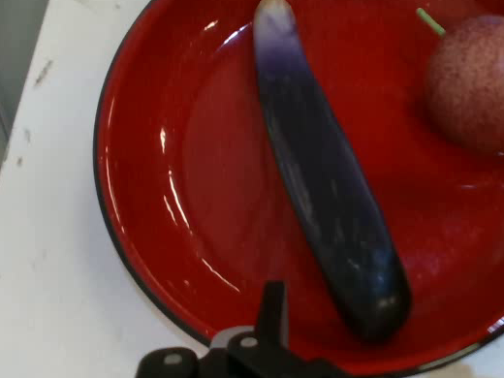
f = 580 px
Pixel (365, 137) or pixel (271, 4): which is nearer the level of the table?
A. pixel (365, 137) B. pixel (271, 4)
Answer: A.
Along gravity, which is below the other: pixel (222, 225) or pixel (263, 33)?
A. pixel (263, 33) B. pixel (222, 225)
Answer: B.
